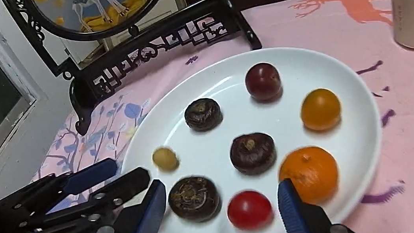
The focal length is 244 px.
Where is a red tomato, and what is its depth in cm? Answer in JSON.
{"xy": [250, 209], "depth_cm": 16.2}
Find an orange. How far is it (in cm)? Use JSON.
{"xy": [310, 174], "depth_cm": 15.5}
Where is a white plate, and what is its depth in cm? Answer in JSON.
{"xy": [365, 110], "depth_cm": 18.5}
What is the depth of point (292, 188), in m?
0.11
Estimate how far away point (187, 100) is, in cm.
31.4
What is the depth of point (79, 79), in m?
0.44
